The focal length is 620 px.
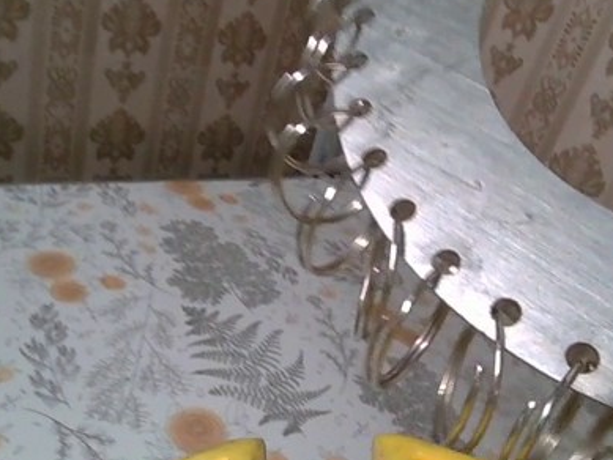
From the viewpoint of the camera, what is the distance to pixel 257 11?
76.8cm

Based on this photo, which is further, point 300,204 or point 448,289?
point 300,204

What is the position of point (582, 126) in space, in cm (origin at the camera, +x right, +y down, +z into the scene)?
(28.3, -10.6, 62.6)

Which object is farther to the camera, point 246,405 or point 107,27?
point 107,27

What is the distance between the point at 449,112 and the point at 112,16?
661mm

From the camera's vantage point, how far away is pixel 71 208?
2.058 feet

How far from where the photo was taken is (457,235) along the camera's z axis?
0.093m

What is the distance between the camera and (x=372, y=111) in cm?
10.8

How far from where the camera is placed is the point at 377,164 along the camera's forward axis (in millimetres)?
103

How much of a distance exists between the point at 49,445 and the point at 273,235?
1.152 ft

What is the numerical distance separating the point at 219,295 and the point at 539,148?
37.9 cm

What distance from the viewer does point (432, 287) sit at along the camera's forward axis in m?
0.091

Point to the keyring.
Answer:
(546, 169)

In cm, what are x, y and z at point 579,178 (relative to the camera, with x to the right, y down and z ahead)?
(28.2, -5.3, 63.1)

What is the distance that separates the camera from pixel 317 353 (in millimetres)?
532

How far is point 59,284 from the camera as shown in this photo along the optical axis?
0.520 meters

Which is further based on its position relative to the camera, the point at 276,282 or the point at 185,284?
the point at 276,282

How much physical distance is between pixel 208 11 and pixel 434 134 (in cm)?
69.2
